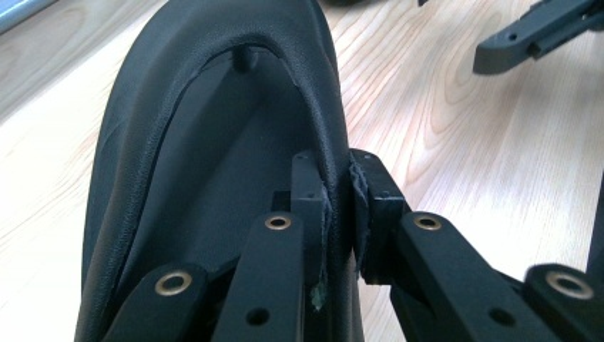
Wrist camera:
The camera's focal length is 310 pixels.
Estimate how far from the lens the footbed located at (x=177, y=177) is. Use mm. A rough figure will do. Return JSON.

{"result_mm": 121}

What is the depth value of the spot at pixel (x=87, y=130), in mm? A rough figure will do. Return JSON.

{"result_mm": 160}

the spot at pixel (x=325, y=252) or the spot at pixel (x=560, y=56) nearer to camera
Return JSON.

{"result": "spot at pixel (x=325, y=252)"}

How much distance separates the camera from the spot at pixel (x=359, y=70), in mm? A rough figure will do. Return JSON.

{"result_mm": 213}

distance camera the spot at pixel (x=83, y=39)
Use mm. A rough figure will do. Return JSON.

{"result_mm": 177}

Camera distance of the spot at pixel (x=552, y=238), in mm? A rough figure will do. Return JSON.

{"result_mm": 198}

